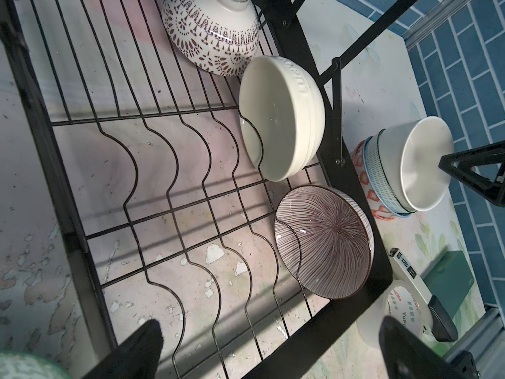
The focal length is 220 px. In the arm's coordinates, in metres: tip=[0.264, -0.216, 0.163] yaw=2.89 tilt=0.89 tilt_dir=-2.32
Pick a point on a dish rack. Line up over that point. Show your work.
Dish rack: pixel (165, 201)
Spot straight below the gripper: (187, 295)
Error right in the picture ~ -0.030 m
Error up in the picture ~ 0.084 m
Picture right, in the arm's axes = (cos(yaw), sin(yaw)) = (cos(2.89), sin(2.89)) = (-0.969, 0.249)
Picture up, in the arm's axes = (-sin(yaw), cos(yaw)) = (-0.249, -0.969)
Move = error right * picture right + error up * picture up = -0.030 * (-0.969, 0.249) + 0.084 * (-0.249, -0.969) = (0.008, -0.089) m
Target = tip + move = (0.264, -0.216) + (0.008, -0.089) = (0.272, -0.305) m
Distance to move = sqrt(0.008**2 + (-0.089)**2) = 0.089 m
Lined up to begin with (within 0.02 m)? 0.089 >= 0.02, so no
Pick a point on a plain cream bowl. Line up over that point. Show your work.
Plain cream bowl: pixel (419, 157)
Spot straight below the gripper: (187, 295)
Error right in the picture ~ 0.262 m
Error up in the picture ~ 0.156 m
Picture right, in the arm's axes = (cos(yaw), sin(yaw)) = (cos(2.89), sin(2.89)) = (-0.969, 0.249)
Picture up, in the arm's axes = (-sin(yaw), cos(yaw)) = (-0.249, -0.969)
Move = error right * picture right + error up * picture up = 0.262 * (-0.969, 0.249) + 0.156 * (-0.249, -0.969) = (-0.293, -0.086) m
Target = tip + move = (0.264, -0.216) + (-0.293, -0.086) = (-0.029, -0.302) m
Distance to move = sqrt((-0.293)**2 + (-0.086)**2) = 0.305 m
Lined up to begin with (within 0.02 m)? 0.305 >= 0.02, so no
